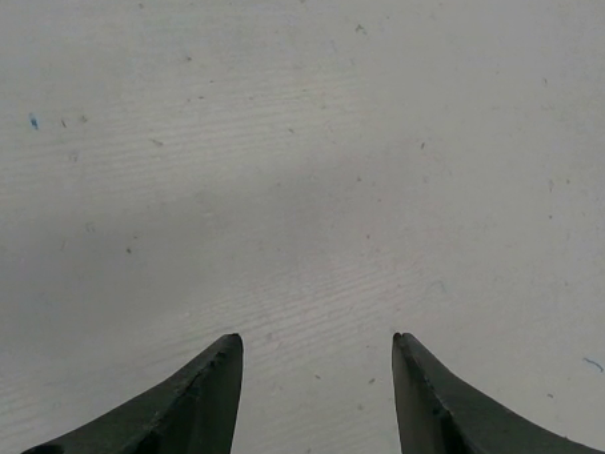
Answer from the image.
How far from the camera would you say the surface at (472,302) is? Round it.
The range from the camera to the surface at (472,302) is 12 inches.
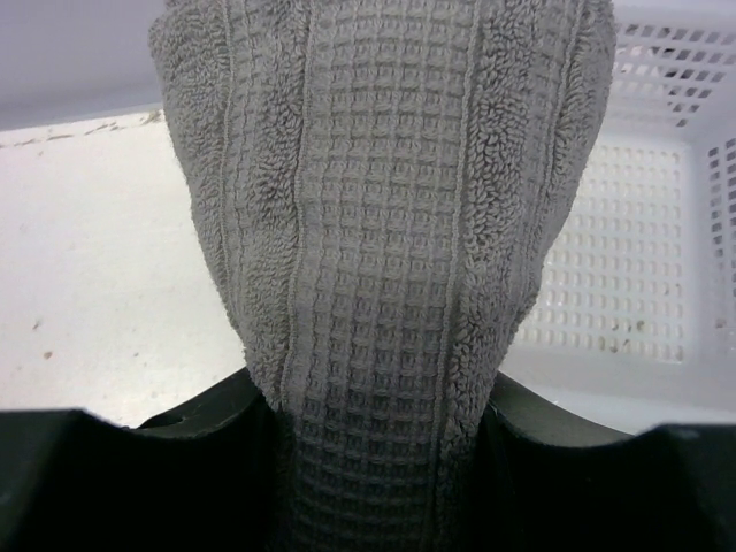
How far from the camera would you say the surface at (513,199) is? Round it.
The range from the camera to the surface at (513,199) is 3 inches.
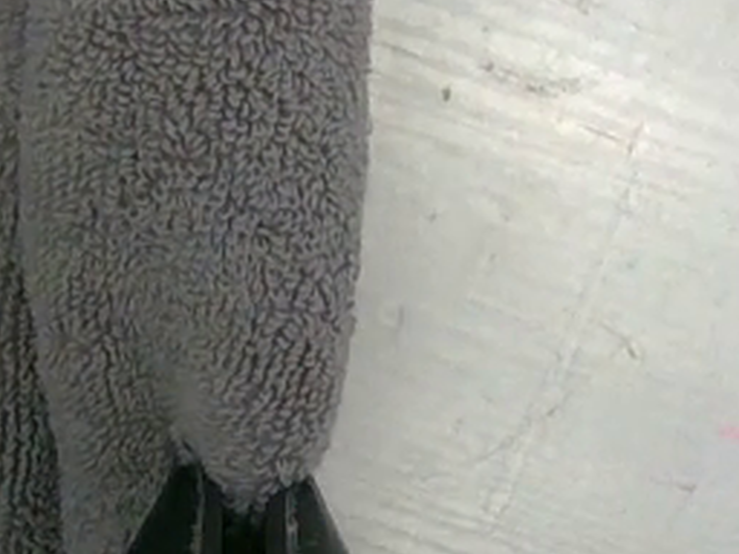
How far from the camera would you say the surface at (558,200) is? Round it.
The range from the camera to the surface at (558,200) is 8 inches.
